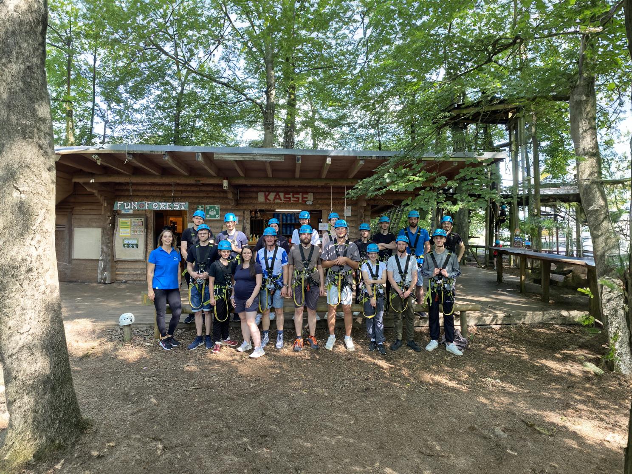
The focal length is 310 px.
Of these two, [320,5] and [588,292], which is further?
[320,5]

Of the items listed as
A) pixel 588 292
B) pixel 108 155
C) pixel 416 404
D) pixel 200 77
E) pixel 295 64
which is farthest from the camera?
pixel 200 77

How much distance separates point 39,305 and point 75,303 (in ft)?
19.1

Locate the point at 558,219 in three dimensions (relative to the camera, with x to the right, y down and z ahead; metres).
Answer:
(15.57, -1.13, 19.98)

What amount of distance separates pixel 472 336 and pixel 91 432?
5.68 metres

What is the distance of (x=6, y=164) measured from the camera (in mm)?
2348

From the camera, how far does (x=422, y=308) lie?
214 inches

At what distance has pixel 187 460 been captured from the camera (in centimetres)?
262

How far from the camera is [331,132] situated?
18.6 m

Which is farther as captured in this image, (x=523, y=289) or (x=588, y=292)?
(x=523, y=289)

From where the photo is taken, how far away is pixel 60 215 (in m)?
9.66

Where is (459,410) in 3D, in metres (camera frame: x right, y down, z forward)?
(1.62, 1.95, 3.50)

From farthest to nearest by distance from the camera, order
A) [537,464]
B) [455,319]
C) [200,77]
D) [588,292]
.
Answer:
[200,77] → [455,319] → [588,292] → [537,464]

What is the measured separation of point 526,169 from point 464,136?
10.4 m

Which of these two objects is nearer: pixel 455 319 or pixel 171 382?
pixel 171 382

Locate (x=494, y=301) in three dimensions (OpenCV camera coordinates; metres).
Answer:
(4.15, 1.50, 7.22)

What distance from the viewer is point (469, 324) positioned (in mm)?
6070

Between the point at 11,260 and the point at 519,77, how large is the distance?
6468 mm

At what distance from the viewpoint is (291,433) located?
3002 mm

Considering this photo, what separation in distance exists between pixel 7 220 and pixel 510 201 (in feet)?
62.1

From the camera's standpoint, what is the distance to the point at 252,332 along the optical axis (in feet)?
15.3

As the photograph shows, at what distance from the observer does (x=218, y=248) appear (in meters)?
4.82

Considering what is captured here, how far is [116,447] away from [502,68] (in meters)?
6.89
